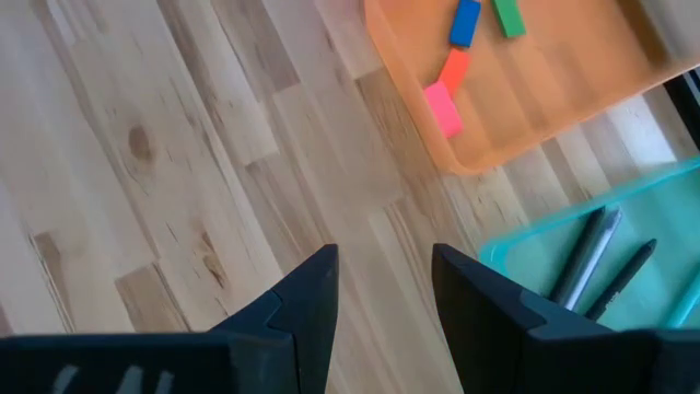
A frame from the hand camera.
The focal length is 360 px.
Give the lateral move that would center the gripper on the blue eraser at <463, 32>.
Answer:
8.8 centimetres right
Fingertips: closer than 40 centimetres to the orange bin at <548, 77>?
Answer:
Yes
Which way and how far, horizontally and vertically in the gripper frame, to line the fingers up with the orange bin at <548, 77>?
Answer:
17.5 centimetres right / 4.5 centimetres up
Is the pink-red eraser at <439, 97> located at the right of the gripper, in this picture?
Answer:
Yes
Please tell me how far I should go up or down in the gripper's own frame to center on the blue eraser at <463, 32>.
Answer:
8.5 centimetres up
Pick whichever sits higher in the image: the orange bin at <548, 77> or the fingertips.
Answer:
The orange bin at <548, 77>
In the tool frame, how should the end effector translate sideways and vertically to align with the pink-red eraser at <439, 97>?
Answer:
6.3 centimetres right / 2.8 centimetres up
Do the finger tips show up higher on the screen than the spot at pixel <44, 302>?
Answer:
Yes
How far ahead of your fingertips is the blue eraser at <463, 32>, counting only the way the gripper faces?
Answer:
Approximately 26.7 centimetres
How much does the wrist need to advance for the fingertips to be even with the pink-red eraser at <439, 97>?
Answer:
Approximately 23.3 centimetres
